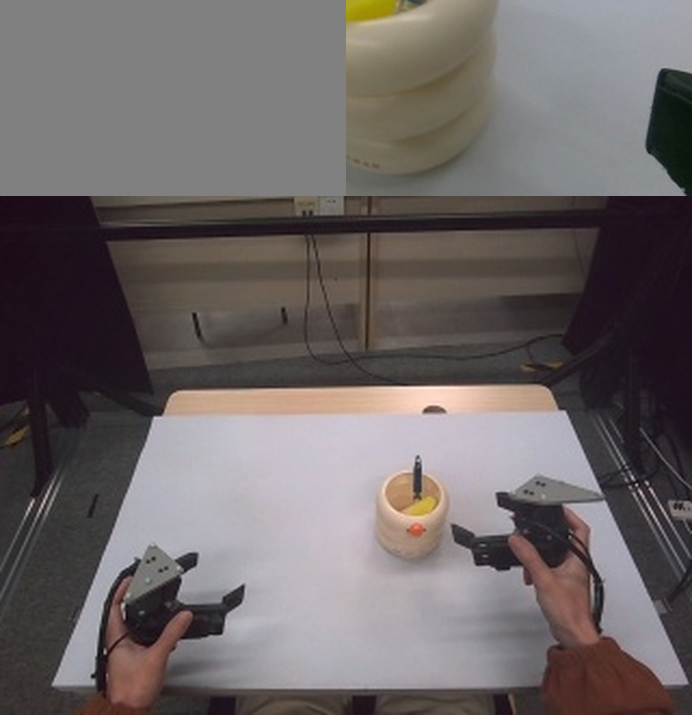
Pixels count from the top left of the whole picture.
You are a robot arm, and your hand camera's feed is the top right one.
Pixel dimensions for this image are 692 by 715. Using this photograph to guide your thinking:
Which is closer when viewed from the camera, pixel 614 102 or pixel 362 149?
pixel 362 149

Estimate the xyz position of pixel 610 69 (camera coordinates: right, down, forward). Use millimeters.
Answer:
(55, -19, 251)

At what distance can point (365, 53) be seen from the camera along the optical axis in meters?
0.122

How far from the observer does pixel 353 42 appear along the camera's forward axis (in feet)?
0.394

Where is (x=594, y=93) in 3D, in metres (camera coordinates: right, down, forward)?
(0.043, -0.003, 0.238)

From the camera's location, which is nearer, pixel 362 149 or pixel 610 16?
pixel 362 149

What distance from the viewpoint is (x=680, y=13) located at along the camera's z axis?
288 mm

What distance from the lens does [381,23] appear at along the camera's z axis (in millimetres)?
123

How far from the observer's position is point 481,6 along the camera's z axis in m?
0.144

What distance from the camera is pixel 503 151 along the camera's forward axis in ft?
0.683

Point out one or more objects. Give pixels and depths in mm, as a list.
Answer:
- holder (381,46): 123 mm

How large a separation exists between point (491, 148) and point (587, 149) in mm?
50

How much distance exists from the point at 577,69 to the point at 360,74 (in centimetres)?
15.3

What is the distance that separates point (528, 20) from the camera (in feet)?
0.897

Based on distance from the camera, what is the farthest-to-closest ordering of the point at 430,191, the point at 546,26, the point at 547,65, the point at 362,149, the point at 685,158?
the point at 546,26, the point at 547,65, the point at 430,191, the point at 362,149, the point at 685,158

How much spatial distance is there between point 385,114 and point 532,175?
8.6 cm

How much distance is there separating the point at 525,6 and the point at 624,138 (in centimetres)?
12.0

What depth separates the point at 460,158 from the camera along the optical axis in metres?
0.203
